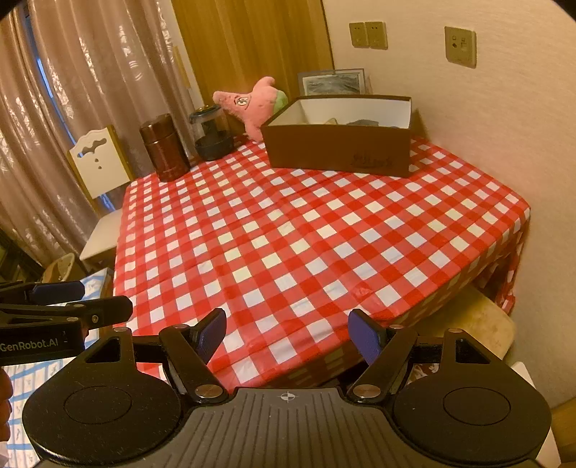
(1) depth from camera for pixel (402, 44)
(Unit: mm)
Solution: 509 mm
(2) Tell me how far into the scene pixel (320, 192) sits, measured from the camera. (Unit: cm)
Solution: 54.8 cm
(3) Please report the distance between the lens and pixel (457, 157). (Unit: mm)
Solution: 546 mm
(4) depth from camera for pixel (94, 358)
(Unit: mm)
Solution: 64 mm
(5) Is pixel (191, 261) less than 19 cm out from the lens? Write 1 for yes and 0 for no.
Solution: 0
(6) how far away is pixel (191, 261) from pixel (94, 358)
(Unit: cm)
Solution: 43.3 cm
